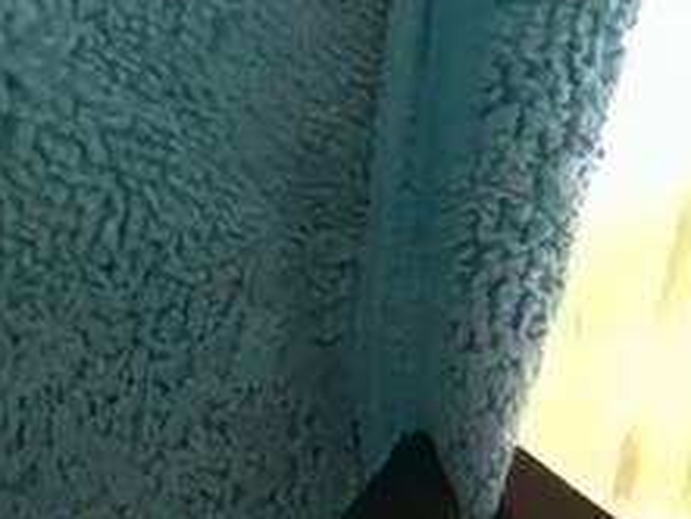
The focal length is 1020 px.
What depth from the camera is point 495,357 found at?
0.304 ft

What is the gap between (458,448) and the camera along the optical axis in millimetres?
94

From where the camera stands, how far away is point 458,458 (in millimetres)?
94

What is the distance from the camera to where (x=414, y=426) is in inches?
3.85

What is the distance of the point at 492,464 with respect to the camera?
93 mm
